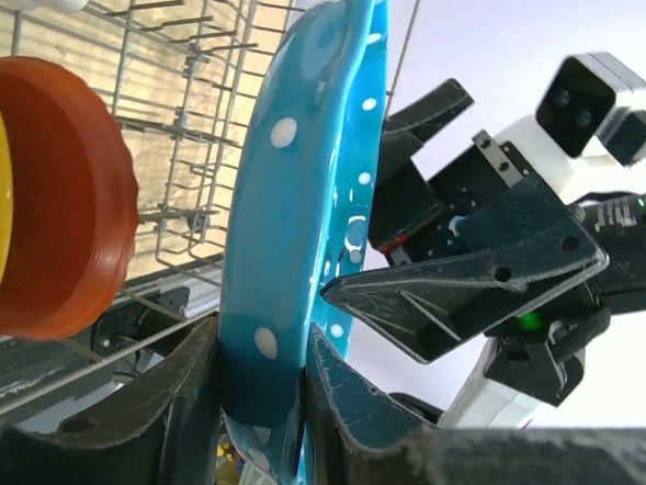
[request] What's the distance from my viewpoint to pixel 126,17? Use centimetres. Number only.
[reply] 44.5
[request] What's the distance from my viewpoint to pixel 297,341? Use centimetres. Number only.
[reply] 11.6
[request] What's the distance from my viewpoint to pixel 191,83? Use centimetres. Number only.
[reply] 55.6
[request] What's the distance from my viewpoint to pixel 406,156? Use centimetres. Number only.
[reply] 29.1
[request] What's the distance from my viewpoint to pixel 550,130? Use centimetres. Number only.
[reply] 28.0
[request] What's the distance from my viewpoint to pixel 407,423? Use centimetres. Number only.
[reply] 7.2
